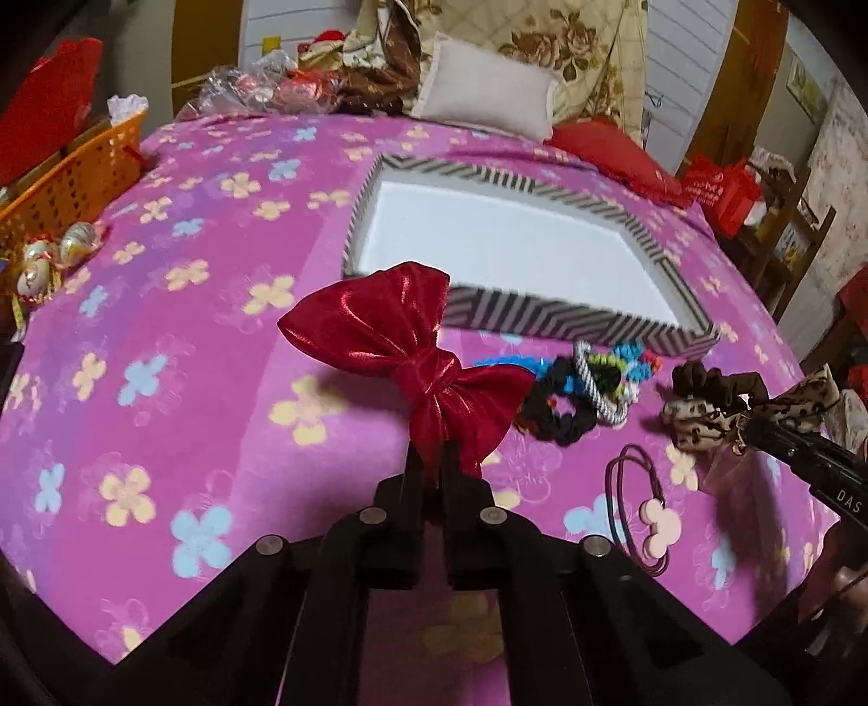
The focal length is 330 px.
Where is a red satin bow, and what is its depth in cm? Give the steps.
Location: (375, 325)
Endpoints: (340, 282), (504, 435)
Apparent span = √((504 - 340)² + (435 - 282)²) = 224 px
True span ≈ 9.2 cm
Distance = focal length · true span / apparent span = 330 · 9.2 / 224 = 13.6 cm
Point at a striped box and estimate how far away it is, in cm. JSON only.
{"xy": [471, 307], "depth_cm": 19.7}
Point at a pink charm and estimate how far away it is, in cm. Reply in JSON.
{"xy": [664, 523], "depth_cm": 14.7}
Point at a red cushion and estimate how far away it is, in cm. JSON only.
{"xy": [598, 143], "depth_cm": 64.2}
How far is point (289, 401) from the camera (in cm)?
16.5
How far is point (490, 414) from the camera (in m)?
0.13
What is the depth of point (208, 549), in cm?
10.9
